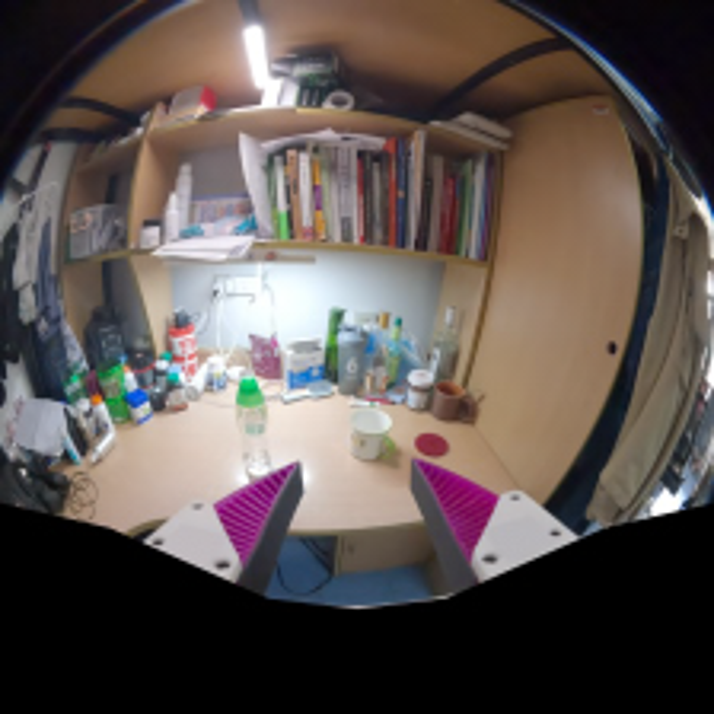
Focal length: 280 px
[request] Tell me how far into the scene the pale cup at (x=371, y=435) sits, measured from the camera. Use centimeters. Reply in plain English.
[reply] The pale cup at (x=371, y=435) has a depth from the camera of 59.3 centimeters.
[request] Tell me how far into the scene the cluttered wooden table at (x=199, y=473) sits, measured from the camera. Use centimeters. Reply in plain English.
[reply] The cluttered wooden table at (x=199, y=473) has a depth from the camera of 50.8 centimeters.
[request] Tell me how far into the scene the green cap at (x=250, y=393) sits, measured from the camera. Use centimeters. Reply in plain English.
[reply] The green cap at (x=250, y=393) has a depth from the camera of 47.1 centimeters.
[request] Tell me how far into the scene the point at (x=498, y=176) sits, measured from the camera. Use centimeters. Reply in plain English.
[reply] The point at (x=498, y=176) has a depth from the camera of 57.6 centimeters.
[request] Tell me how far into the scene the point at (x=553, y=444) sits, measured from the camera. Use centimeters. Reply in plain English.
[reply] The point at (x=553, y=444) has a depth from the camera of 46.7 centimeters.
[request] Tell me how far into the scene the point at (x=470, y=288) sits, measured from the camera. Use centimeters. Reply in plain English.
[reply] The point at (x=470, y=288) has a depth from the camera of 78.6 centimeters.
